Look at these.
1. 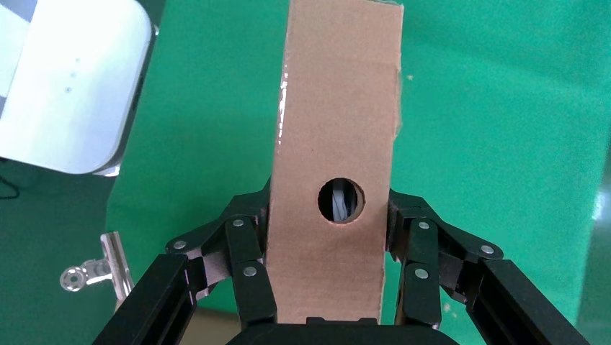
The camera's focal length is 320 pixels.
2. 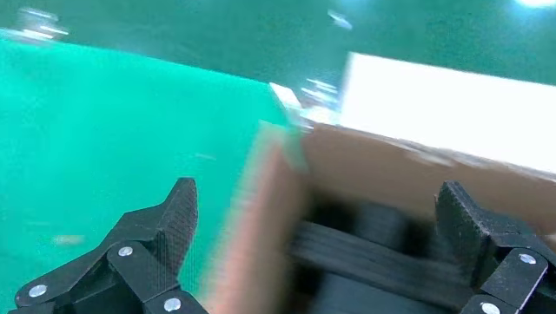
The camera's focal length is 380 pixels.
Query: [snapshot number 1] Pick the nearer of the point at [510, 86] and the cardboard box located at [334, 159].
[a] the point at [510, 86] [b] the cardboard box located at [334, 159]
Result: b
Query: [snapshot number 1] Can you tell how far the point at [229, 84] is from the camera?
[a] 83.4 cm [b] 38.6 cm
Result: b
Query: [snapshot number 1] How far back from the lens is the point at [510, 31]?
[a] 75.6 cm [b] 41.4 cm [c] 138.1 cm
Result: b
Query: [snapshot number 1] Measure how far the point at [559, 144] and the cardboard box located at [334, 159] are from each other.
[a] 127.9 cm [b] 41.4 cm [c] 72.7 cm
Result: b
